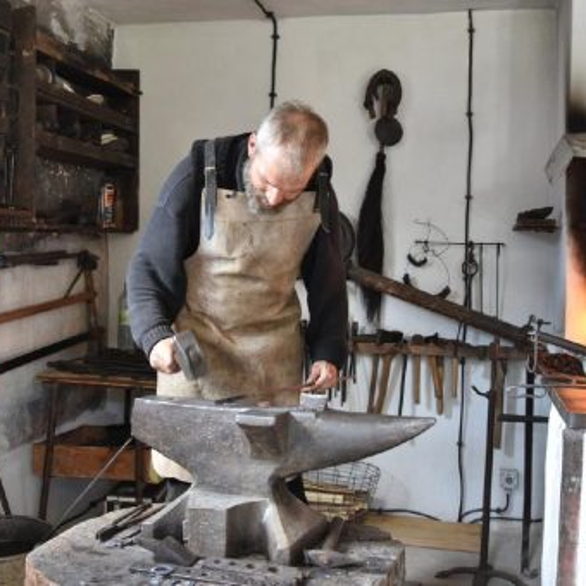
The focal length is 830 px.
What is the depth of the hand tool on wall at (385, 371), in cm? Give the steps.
Endpoints: (385, 330), (380, 412)
Actual span ~ 38.9 cm
Span in the image = sqrt((385 - 380)**2 + (412 - 330)**2) = 82 px
Distance = focal length * actual span / span in the image = 830 * 38.9 / 82 = 393.7 cm
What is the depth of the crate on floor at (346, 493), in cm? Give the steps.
Endpoints: (303, 481), (379, 481)
Actual span ~ 35.8 cm
Span in the image = 379 - 303 = 76 px
Distance = focal length * actual span / span in the image = 830 * 35.8 / 76 = 391.0 cm
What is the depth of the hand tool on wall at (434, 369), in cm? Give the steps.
Endpoints: (430, 335), (443, 412)
Actual span ~ 37.0 cm
Span in the image = sqrt((443 - 430)**2 + (412 - 335)**2) = 78 px
Distance = focal length * actual span / span in the image = 830 * 37.0 / 78 = 393.7 cm
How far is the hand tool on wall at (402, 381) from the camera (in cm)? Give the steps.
Endpoints: (405, 354), (400, 415)
Actual span ~ 29.7 cm
Span in the image = sqrt((405 - 400)**2 + (415 - 354)**2) = 61 px
Distance = focal length * actual span / span in the image = 830 * 29.7 / 61 = 404.1 cm
